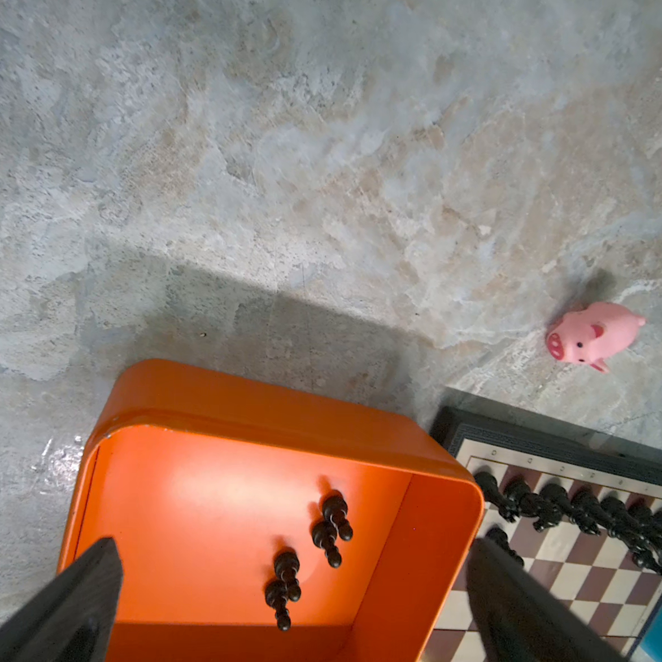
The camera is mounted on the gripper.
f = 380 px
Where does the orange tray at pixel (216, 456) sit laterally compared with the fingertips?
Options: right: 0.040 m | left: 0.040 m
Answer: left: 0.040 m
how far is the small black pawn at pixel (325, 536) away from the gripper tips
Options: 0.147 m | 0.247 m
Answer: 0.147 m
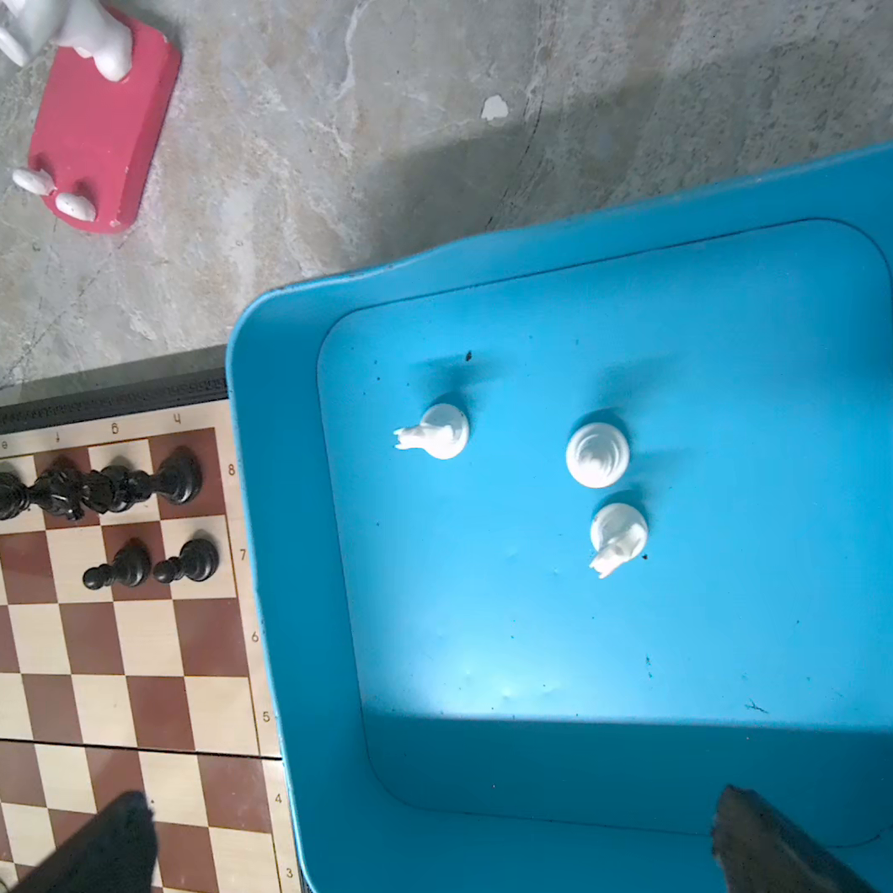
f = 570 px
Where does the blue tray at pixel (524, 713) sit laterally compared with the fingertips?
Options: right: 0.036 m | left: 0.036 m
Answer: right: 0.036 m
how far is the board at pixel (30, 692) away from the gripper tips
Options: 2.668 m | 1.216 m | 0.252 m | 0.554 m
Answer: 0.252 m
